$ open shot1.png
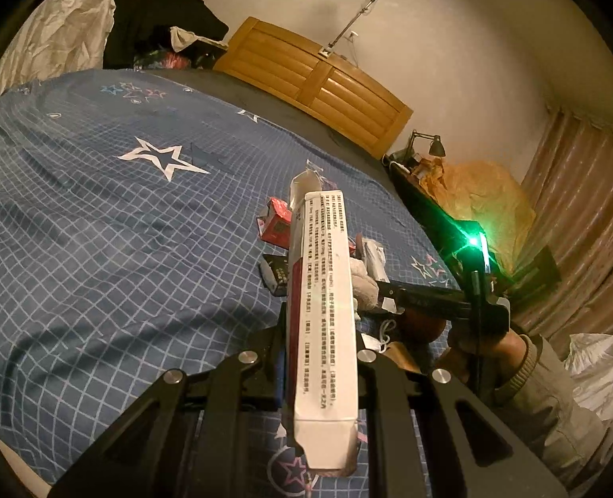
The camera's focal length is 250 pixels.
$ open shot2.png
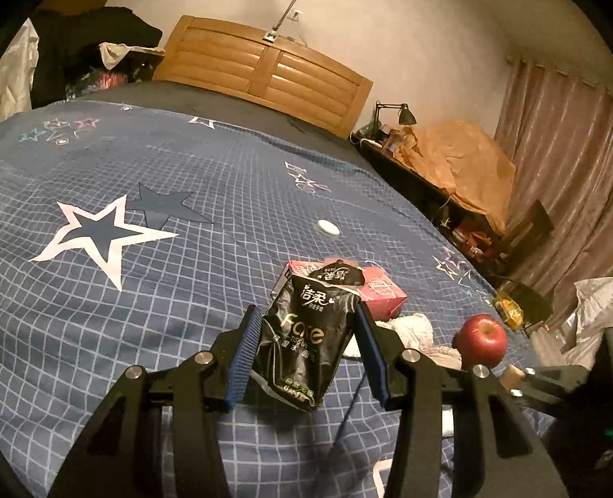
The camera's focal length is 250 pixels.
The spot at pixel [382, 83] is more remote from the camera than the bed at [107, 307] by 1375 mm.
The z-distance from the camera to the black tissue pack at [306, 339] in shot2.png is 111 mm.
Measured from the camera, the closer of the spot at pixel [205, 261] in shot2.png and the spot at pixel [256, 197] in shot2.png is the spot at pixel [205, 261] in shot2.png.
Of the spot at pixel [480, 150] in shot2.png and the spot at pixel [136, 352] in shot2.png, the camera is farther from the spot at pixel [480, 150] in shot2.png.
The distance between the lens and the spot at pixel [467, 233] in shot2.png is 1393 mm.
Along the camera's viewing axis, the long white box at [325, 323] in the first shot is 83 mm out.
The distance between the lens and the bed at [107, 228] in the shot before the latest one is 167 mm.
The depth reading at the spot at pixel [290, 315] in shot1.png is 93 mm.
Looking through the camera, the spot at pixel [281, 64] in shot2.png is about 1288 mm away.
